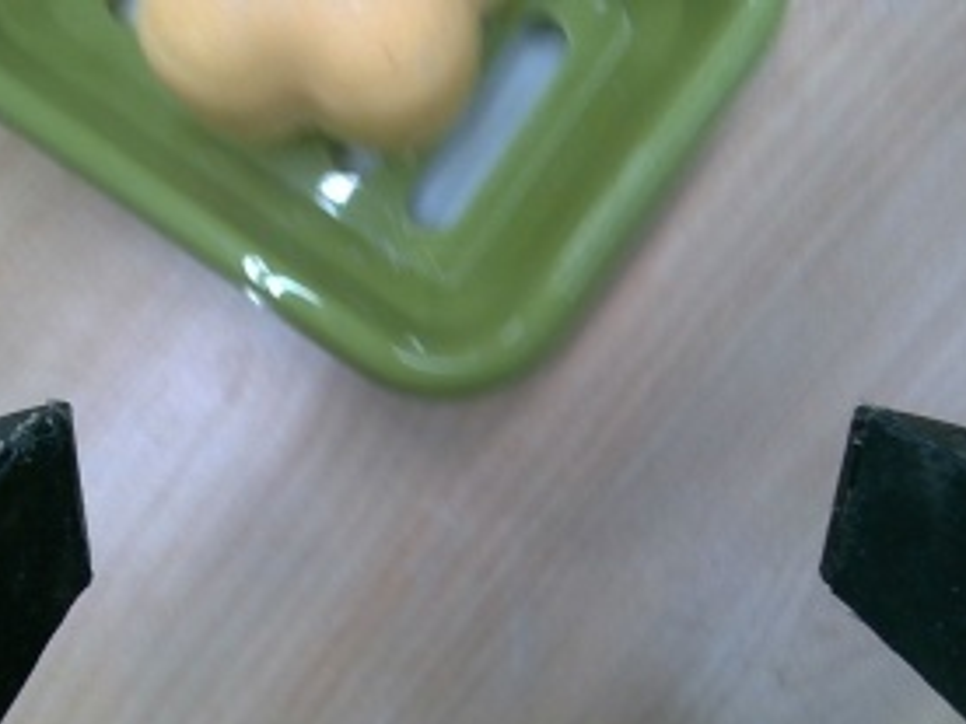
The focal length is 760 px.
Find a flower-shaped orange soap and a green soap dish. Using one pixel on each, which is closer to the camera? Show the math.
Flower-shaped orange soap: pixel (355, 68), depth ≈ 10.5 cm
Green soap dish: pixel (442, 302), depth ≈ 13.7 cm
Depths: 10.5 < 13.7
Closer: flower-shaped orange soap
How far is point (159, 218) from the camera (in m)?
0.117
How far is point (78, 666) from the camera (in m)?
0.174
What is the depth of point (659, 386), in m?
0.148
